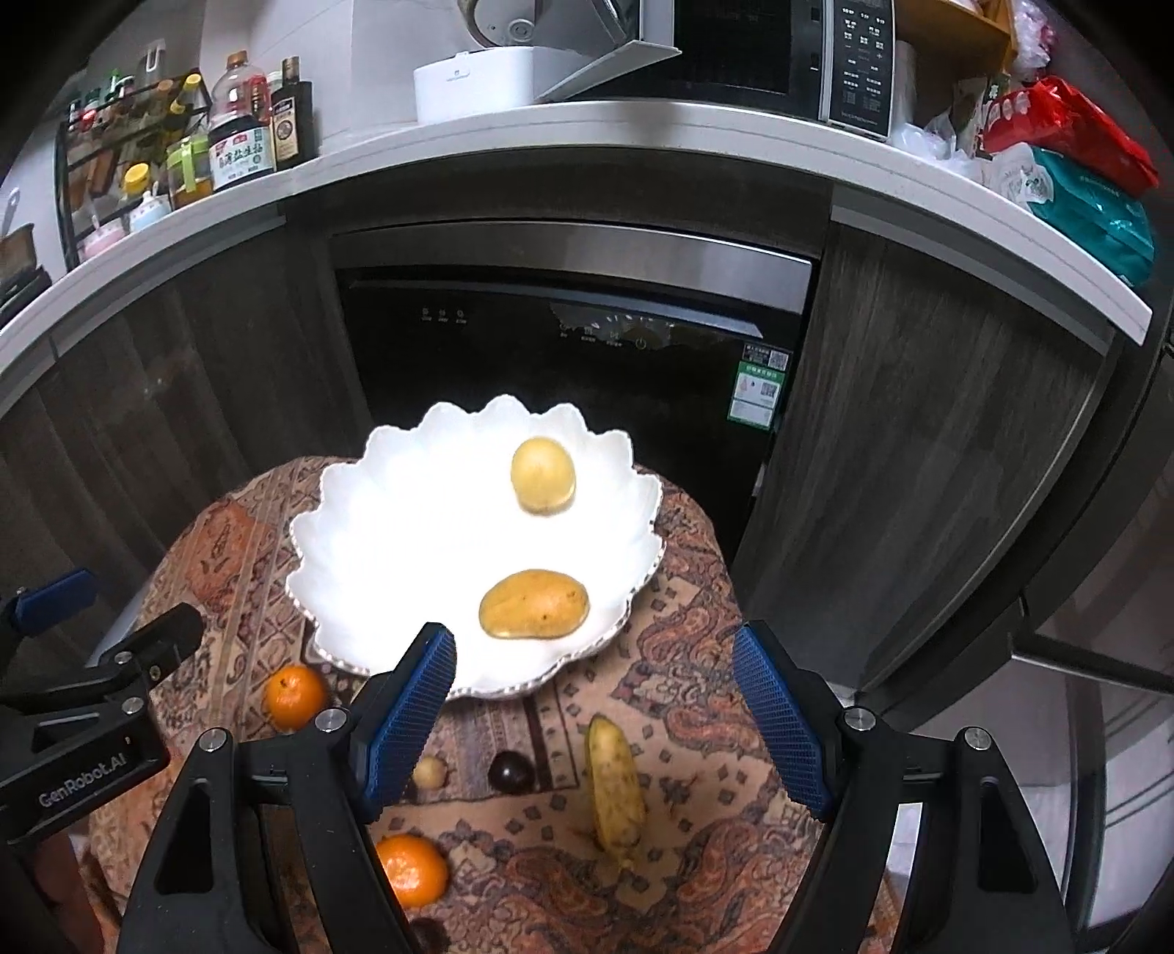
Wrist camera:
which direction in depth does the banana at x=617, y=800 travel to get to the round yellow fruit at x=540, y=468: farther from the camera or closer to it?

farther

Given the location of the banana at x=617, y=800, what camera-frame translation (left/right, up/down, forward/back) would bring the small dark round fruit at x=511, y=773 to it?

6.1 cm right, then 0.7 cm down, then 1.6 cm back

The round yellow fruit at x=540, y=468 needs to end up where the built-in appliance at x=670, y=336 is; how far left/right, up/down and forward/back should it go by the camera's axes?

11.5 cm right, then 13.1 cm up, then 4.6 cm forward

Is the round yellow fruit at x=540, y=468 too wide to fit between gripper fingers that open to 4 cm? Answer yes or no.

yes

